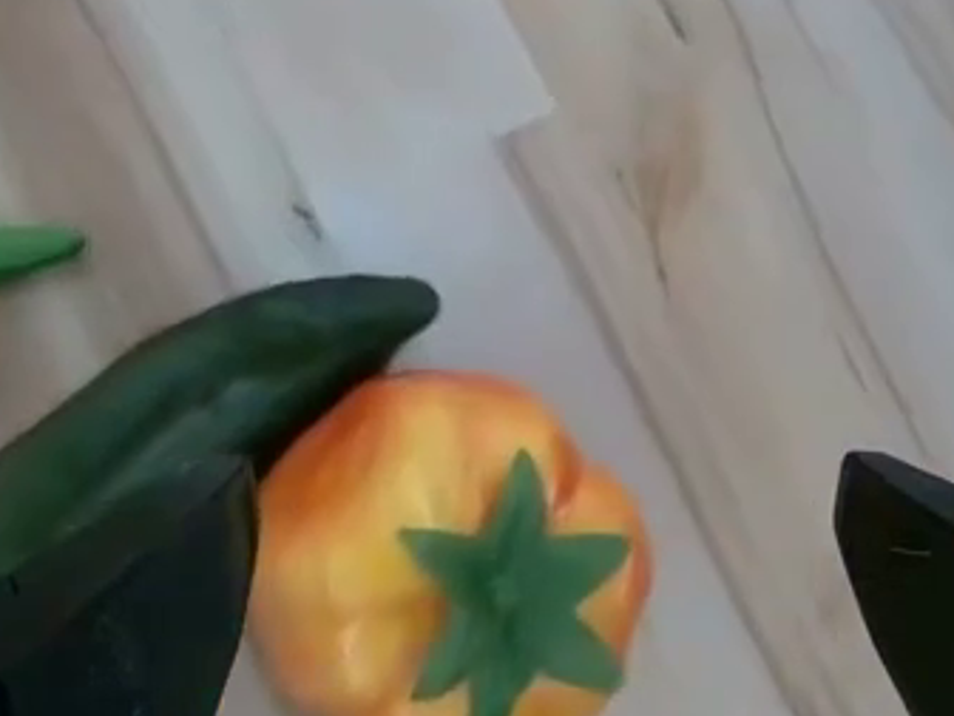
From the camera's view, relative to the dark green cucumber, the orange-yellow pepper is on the right.
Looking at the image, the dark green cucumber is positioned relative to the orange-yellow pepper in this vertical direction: up.
